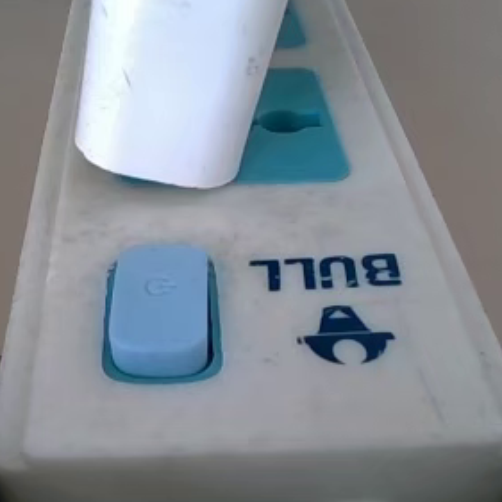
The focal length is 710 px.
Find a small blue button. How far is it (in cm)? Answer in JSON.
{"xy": [161, 304], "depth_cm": 7.6}
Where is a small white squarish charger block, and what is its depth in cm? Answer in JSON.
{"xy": [256, 379], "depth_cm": 7.3}
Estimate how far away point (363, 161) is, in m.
0.10
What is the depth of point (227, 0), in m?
0.08
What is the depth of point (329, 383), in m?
0.07
